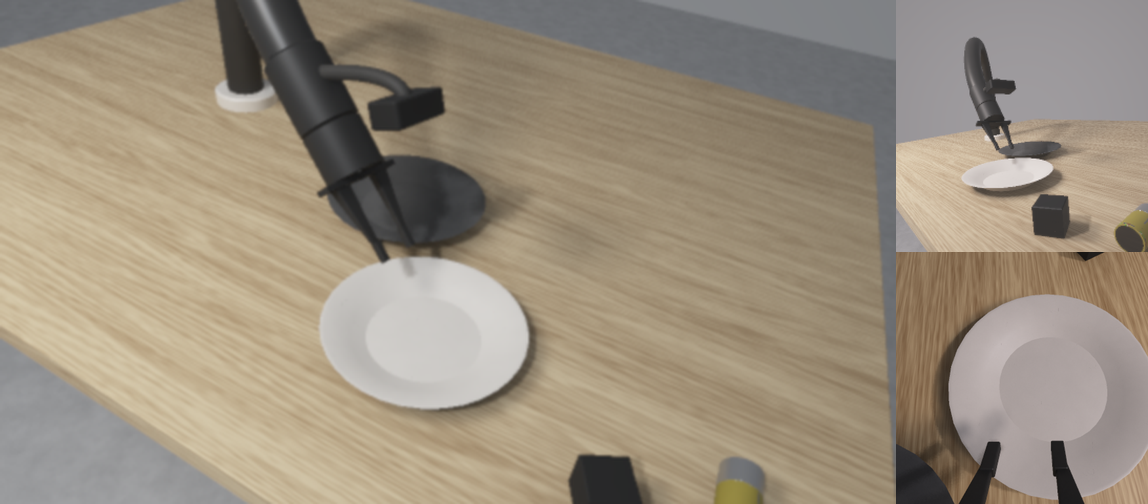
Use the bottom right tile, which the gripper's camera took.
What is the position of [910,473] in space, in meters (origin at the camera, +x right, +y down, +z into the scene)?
(-0.085, 0.073, 0.156)

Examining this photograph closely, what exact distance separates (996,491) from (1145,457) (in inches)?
5.58

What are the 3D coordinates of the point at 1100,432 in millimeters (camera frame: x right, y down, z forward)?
(74, 52, 179)

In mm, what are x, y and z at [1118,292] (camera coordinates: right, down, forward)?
(126, -110, 245)

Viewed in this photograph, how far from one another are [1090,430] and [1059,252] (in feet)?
0.78

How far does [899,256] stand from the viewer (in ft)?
0.82

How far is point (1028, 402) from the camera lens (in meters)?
0.19

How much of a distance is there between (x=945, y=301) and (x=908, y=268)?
0.214ft

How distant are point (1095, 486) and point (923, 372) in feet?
0.61

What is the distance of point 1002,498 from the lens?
0.17m

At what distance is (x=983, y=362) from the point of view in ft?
0.63

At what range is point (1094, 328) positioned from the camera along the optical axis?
0.686 ft

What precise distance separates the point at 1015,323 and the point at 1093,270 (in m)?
0.14

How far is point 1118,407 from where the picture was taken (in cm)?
18.6

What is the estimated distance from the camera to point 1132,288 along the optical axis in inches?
9.75

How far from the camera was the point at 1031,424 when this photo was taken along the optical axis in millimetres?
183

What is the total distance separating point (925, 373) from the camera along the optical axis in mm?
201
